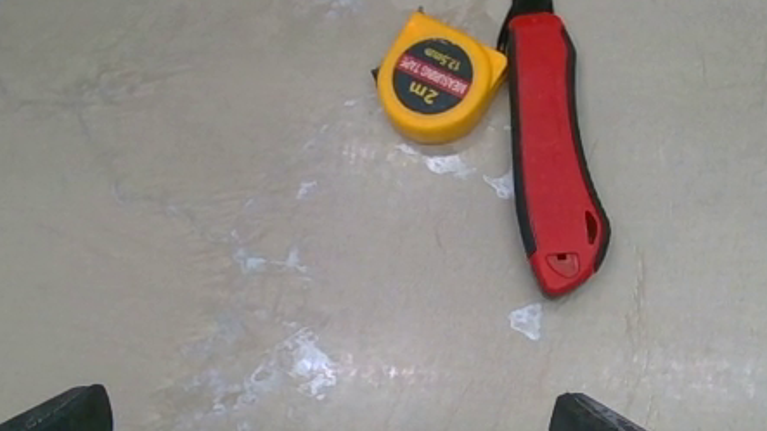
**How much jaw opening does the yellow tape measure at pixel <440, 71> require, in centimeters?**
Approx. 5.8 centimeters.

